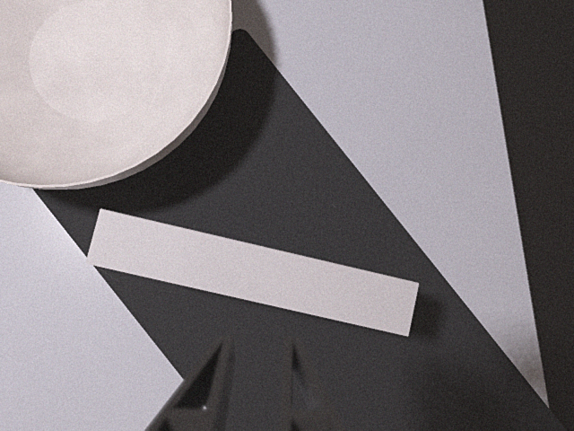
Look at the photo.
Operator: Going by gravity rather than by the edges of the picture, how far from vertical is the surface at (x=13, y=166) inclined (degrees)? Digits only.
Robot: 33
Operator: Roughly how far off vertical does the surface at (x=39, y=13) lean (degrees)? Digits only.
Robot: 63
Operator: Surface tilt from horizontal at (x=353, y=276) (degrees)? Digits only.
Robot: 0
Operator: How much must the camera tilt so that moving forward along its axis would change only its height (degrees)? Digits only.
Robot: 6
